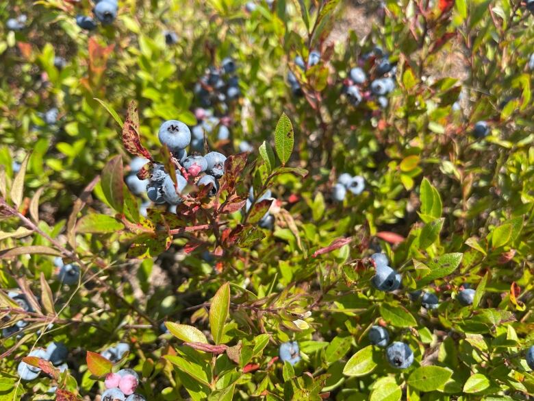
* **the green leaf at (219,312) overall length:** 1.8 centimetres
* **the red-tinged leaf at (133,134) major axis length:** 2.0 centimetres
